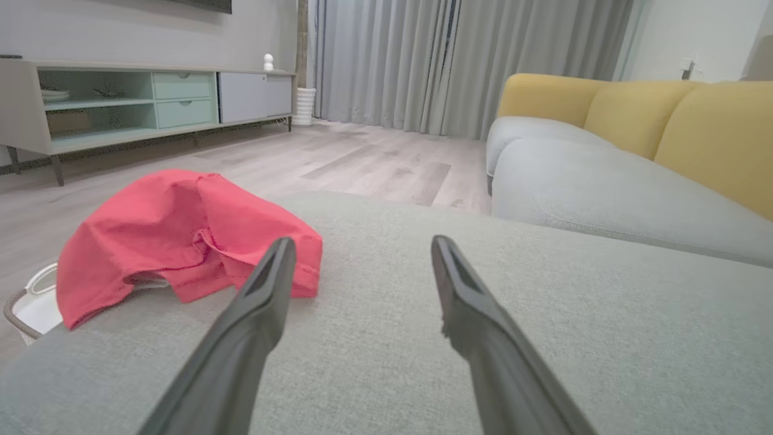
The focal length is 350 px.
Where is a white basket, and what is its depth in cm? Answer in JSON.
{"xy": [36, 306], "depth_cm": 58.9}
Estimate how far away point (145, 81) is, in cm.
174.4
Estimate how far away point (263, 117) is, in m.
2.654
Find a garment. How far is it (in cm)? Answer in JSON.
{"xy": [182, 240], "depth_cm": 30.1}
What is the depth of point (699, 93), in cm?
124.5
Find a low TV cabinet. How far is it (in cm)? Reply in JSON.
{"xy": [117, 100], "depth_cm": 164.5}
